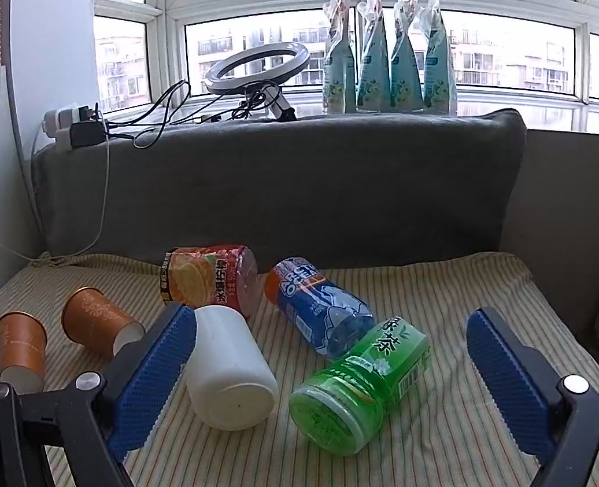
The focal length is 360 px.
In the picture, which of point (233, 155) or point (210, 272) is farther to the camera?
point (233, 155)

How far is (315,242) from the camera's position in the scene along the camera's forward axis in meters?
0.50

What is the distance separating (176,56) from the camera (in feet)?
3.59

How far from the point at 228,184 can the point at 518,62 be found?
1.17 meters

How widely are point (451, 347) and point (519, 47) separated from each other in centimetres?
121.3

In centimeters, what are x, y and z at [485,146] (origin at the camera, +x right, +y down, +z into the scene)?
(24.8, -12.7, 41.7)

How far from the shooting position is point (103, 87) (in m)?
0.87

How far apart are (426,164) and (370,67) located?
0.24 m

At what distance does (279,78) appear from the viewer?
0.65 meters

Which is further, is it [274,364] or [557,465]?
[274,364]

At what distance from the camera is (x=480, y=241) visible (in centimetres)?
48.3

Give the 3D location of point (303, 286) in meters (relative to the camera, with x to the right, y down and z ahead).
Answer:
(0.004, 0.041, 0.346)

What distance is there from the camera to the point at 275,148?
45.8 centimetres

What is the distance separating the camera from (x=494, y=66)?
101.5 cm

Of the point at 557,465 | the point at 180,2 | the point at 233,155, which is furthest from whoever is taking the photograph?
the point at 180,2

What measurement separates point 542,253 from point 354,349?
1.383ft

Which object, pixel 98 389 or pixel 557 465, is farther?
pixel 98 389

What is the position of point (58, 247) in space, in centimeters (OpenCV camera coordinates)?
(-45.8, 1.9, 56.2)

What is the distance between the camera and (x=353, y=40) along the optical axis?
1.785 feet

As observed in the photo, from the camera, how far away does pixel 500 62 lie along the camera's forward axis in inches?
39.50

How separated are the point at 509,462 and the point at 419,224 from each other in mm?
346

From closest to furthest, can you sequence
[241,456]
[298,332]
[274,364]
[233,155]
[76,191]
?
1. [241,456]
2. [274,364]
3. [298,332]
4. [233,155]
5. [76,191]

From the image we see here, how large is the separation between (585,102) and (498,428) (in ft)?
4.47
